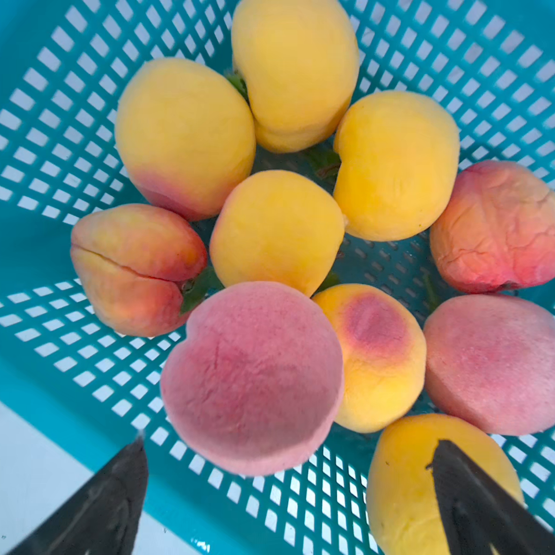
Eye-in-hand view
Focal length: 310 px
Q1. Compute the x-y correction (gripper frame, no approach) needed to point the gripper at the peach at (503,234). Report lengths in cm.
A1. 11.4 cm to the right / 3.4 cm up.

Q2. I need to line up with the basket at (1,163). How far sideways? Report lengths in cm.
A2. 13.4 cm to the left.

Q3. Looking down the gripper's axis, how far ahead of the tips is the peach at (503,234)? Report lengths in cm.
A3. 9.2 cm.

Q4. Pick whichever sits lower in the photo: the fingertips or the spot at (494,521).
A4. The spot at (494,521).

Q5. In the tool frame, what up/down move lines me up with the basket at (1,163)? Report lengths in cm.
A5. 6.7 cm up.

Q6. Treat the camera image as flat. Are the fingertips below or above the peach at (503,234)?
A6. Below.

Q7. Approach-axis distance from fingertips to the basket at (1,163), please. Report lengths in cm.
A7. 9.4 cm.

